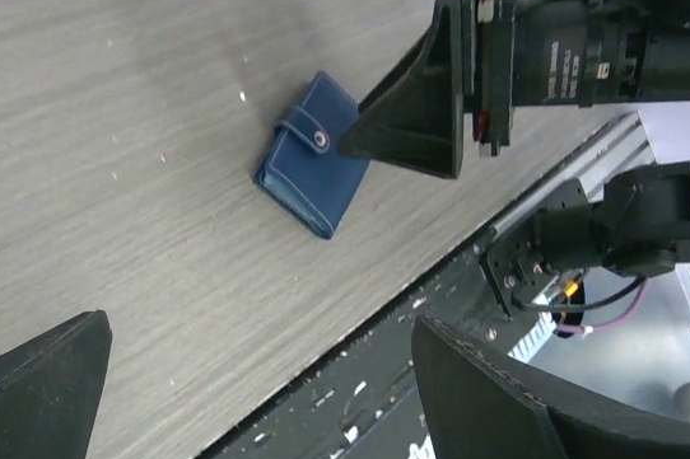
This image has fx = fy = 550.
Is the fingertip distance to the navy card holder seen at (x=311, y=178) shorter than 100 millimetres? Yes or no?
no

